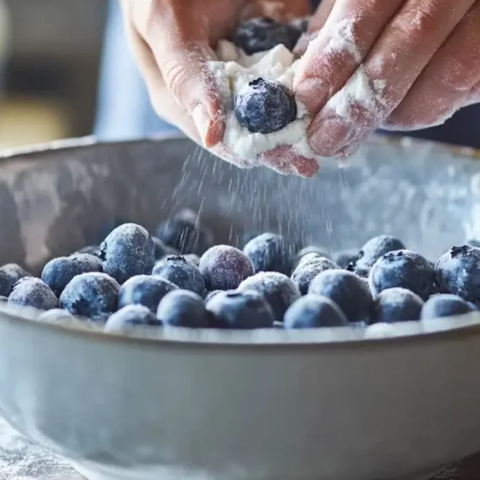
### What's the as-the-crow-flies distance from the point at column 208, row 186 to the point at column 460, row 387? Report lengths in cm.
16.9

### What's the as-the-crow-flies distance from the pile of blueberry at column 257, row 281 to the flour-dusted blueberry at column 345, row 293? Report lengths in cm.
2.5

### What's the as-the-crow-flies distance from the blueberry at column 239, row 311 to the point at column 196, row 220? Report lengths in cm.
12.1

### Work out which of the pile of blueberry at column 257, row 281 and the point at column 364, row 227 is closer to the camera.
pile of blueberry at column 257, row 281

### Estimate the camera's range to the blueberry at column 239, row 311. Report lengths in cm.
42.3

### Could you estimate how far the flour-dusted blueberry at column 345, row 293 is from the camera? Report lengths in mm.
437

